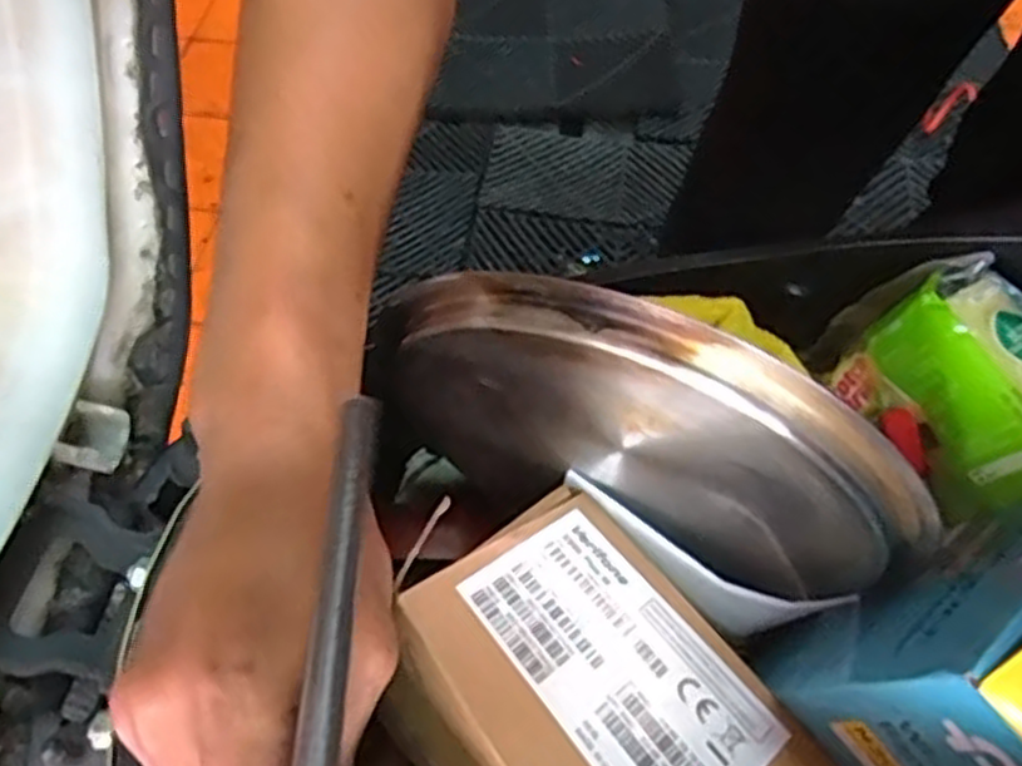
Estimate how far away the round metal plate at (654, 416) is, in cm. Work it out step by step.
Edges: (375, 334), (940, 525)
True size ≈ 20.2 cm
Size in the image = √((940 − 375)² + (525 − 334)²) = 596 px
Focal length ≈ 870 px
Depth = focal length × true size / size in the image = 870 × 20.2 / 596 = 29.5 cm
